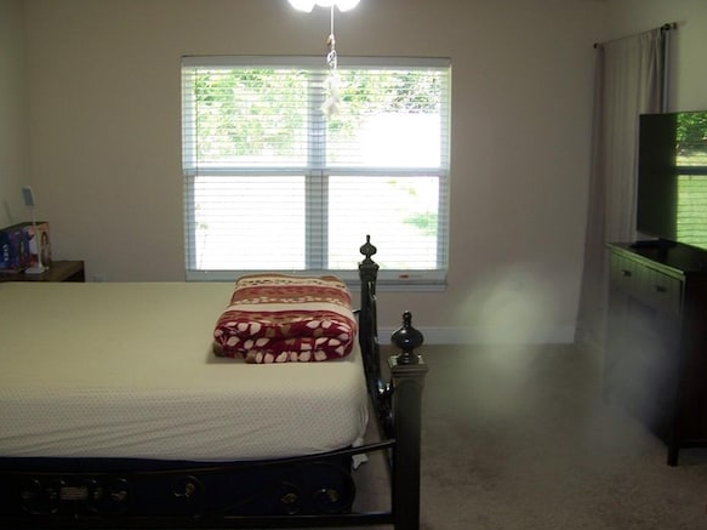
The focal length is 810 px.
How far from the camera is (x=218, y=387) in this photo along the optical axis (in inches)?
96.4

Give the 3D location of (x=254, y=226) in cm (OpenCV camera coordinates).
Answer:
(-66, -26, 540)

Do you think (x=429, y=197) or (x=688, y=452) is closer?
(x=688, y=452)

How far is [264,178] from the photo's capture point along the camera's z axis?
5.35 m

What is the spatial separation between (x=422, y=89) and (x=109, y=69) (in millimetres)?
2030

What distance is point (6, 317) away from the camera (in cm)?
343

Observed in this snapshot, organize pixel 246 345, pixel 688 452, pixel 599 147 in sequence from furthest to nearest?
pixel 599 147
pixel 688 452
pixel 246 345

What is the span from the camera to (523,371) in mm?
4969

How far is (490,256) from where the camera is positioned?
217 inches

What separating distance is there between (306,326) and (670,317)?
1.79 metres

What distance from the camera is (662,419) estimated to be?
3730 millimetres

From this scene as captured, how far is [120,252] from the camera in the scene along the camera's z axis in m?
5.38

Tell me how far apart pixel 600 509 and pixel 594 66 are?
126 inches

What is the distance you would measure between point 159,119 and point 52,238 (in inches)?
42.0

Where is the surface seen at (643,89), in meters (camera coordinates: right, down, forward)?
(1.65, -1.00, 4.63)

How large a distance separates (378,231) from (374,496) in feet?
8.15

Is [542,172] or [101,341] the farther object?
[542,172]

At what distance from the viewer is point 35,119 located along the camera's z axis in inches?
205

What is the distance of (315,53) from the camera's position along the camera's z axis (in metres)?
5.21

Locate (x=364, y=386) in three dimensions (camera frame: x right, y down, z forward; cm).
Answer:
(3, 39, 258)

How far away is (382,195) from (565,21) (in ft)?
5.39

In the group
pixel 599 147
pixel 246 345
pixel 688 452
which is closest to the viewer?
pixel 246 345
